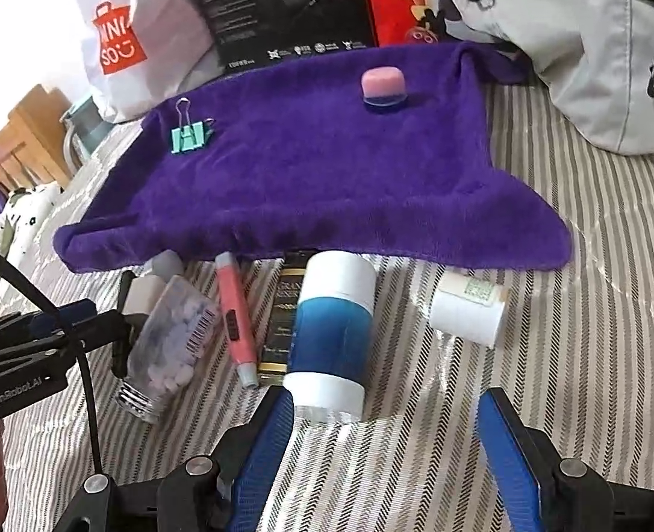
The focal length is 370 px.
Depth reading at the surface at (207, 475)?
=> roughly 7.1 cm
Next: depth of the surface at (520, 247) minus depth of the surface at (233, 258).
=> roughly -5.6 cm
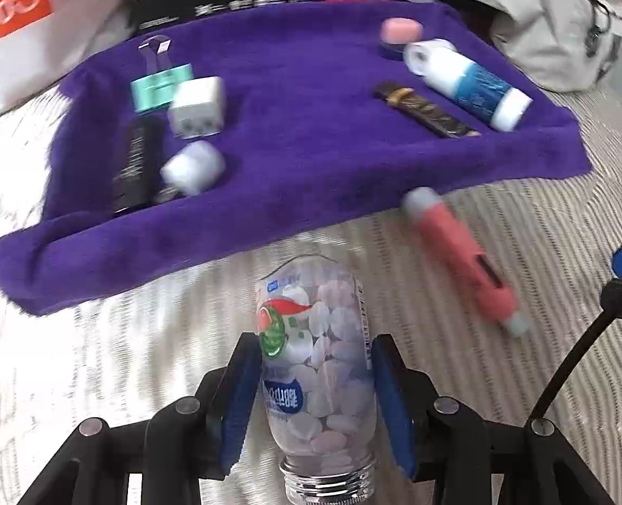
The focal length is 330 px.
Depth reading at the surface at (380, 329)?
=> roughly 13.9 cm
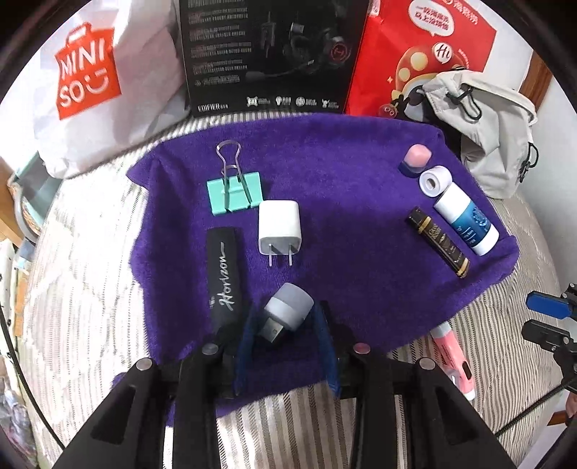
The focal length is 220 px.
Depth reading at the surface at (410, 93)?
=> roughly 21.0 cm
